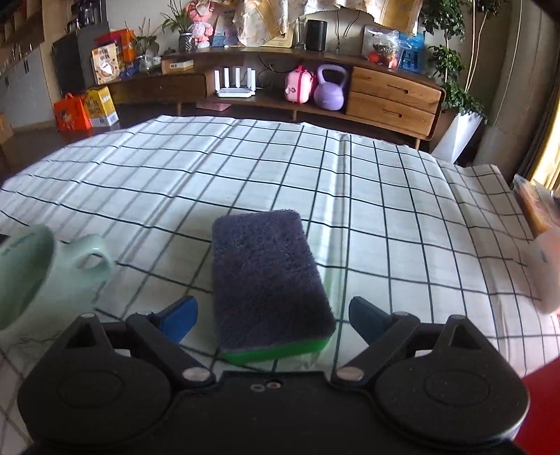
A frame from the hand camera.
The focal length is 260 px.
Q1. For my lab report, what is the width of the sponge?
A1. 66 mm

Q2. If I'm looking through this camera, how far away is the sponge?
A2. 145 mm

Q3. What distance is there between the purple kettlebell at pixel (329,95) and the sponge at pixel (273,312)?
A3. 1371 mm

Q4. I'd like the distance from the camera to the purple kettlebell.
A4. 1221 mm

